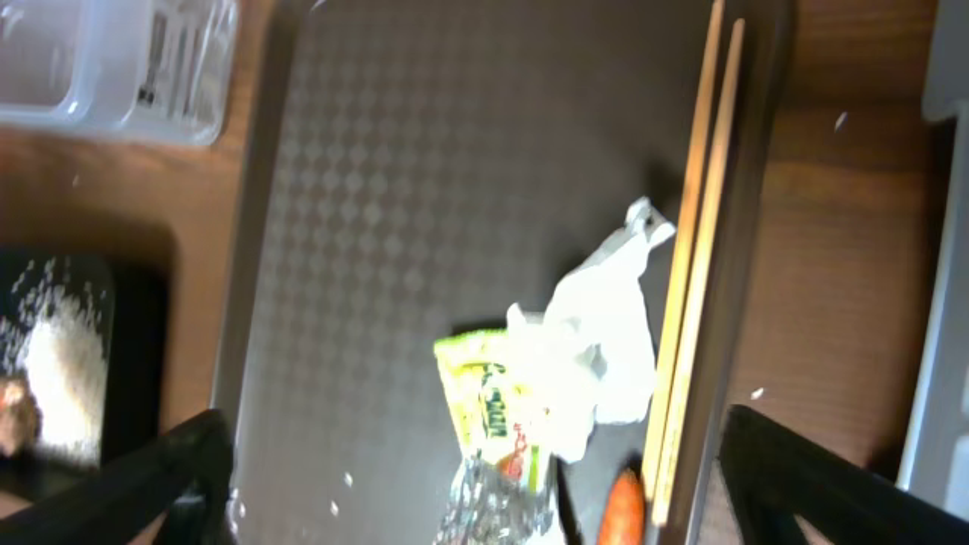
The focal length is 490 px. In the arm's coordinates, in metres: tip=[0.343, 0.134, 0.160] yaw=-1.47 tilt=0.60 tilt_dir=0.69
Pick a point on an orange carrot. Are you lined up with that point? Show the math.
Orange carrot: at (624, 516)
Where the gripper would land if lowered vertically: (590, 363)
Offset right in the picture ≈ 0.014 m
Offset up in the picture ≈ -0.071 m
Picture right, in the arm's axes = (cos(yaw), sin(yaw)) = (cos(-1.47), sin(-1.47)) = (0.101, -0.995)
Picture up, in the arm's axes = (-sin(yaw), cos(yaw)) = (0.995, 0.101)
Move = offset right * picture right + offset up * picture up = 0.014 * (0.101, -0.995) + (-0.071) * (0.995, 0.101) = (-0.069, -0.021) m
Goal = tip + move = (0.343, 0.134) + (-0.069, -0.021) = (0.274, 0.113) m
Length of the move = sqrt((-0.069)^2 + (-0.021)^2) = 0.072 m
Lined up (within 0.02 m)? 0.072 >= 0.02, so no
